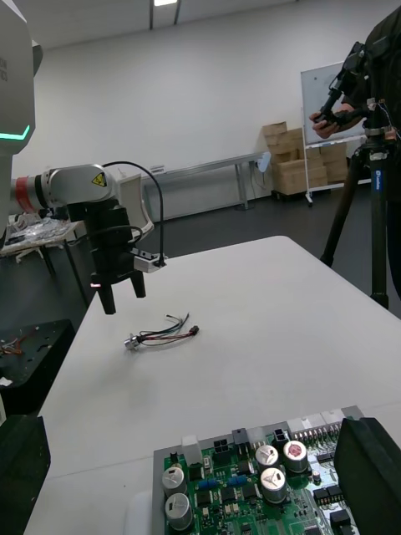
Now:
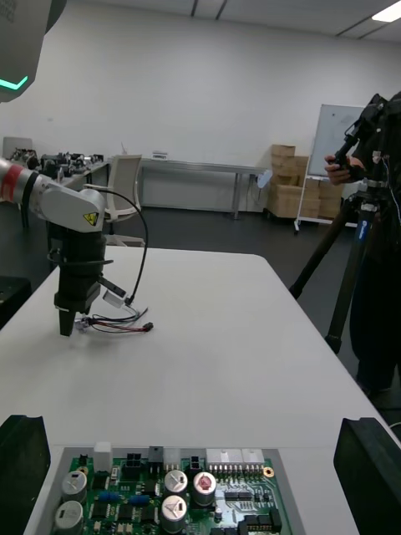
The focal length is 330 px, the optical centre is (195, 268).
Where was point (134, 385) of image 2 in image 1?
[197, 387]
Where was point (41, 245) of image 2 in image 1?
[71, 285]
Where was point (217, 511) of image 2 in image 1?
[314, 474]
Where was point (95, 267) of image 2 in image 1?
moved
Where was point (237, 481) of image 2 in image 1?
[325, 443]
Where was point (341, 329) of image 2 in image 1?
[384, 285]
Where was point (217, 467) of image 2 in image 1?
[302, 435]
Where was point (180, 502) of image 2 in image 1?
[277, 473]
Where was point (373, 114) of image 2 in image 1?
[357, 63]
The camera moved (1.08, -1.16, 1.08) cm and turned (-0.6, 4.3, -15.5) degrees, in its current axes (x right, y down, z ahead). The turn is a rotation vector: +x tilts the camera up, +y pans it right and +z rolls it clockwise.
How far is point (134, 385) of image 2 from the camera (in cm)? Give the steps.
Same point in image 1: (197, 387)
Lens distortion: small
Corrected for the turn = (197, 387) rotated by (0.6, -4.3, 15.5) degrees = (141, 377)
Shift in y = 377 - 385 = -8 px, too small to triangulate
Depth ≈ 56.7 cm
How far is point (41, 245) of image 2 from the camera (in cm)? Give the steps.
Same point in image 1: (71, 285)
Lens distortion: small
Corrected for the turn = (71, 285) rotated by (0.6, -4.3, 15.5) degrees = (43, 244)
Shift in x = 43 - 41 = 2 px, too small to triangulate
Depth ≈ 332.7 cm
